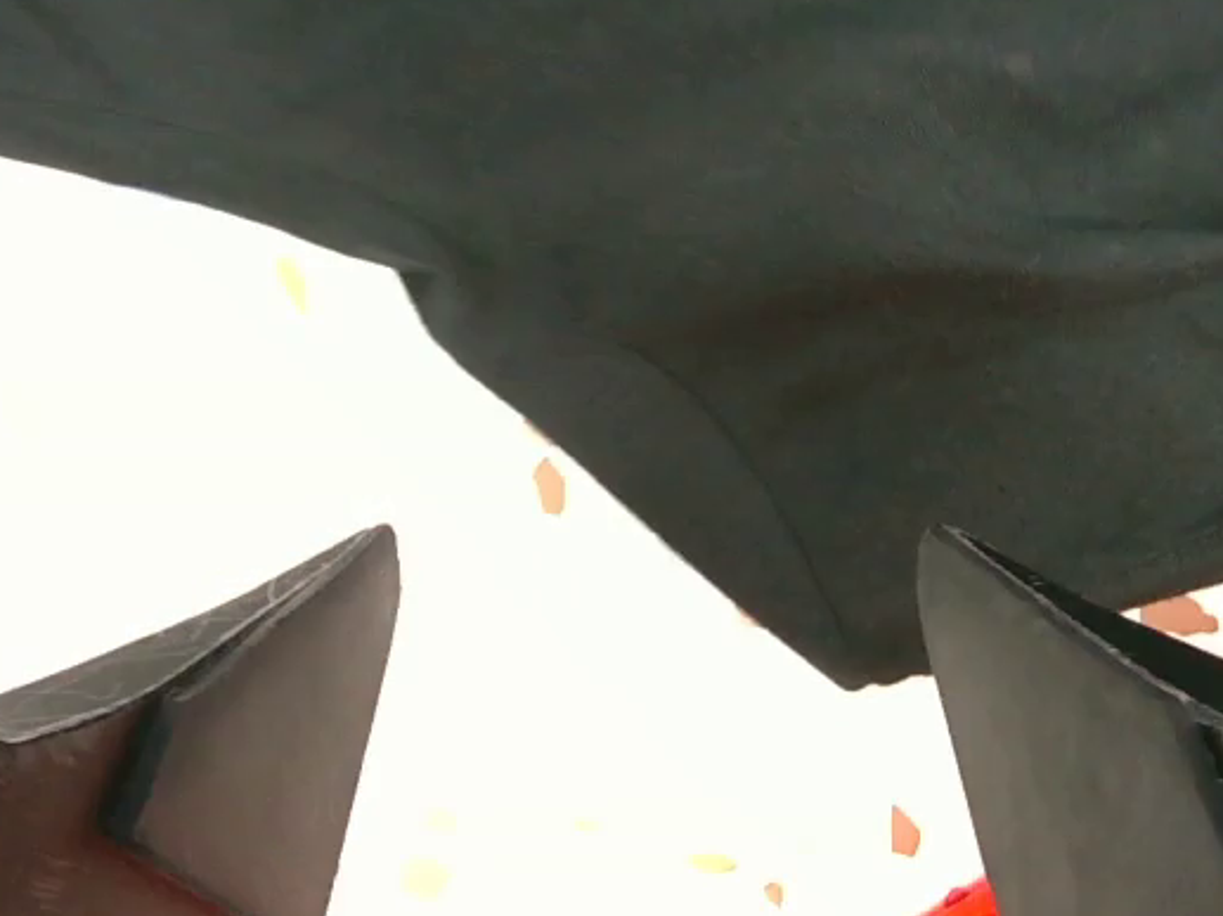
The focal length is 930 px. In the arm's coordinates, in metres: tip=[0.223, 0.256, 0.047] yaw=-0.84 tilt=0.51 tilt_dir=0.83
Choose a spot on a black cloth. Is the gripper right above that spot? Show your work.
Black cloth: pixel (874, 195)
Where the gripper would land: (668, 459)
Error right in the image ~ 0.035 m
Error up in the image ~ 0.052 m
Image right, in the arm's axes = (cos(yaw), sin(yaw)) = (cos(-0.84), sin(-0.84)) = (0.667, -0.745)
Image up, in the arm's axes = (-sin(yaw), cos(yaw)) = (0.745, 0.667)
Move = error right * image right + error up * image up = 0.035 * (0.667, -0.745) + 0.052 * (0.745, 0.667) = (0.062, 0.009) m
Goal = tip + move = (0.223, 0.256) + (0.062, 0.009) = (0.285, 0.265) m
Length of the move = sqrt(0.062**2 + 0.009**2) = 0.063 m
Lined up (within 0.02 m)? 0.063 >= 0.02, so no
